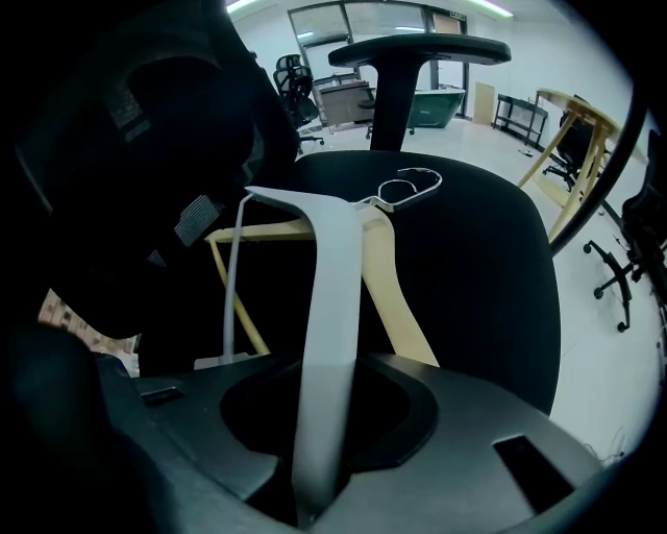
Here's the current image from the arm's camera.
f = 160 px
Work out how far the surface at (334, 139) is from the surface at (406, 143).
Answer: Somewhere around 4.3 feet.
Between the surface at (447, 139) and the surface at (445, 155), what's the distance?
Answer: Around 2.8 feet.
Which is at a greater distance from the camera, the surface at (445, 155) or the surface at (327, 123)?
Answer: The farther one is the surface at (327, 123).
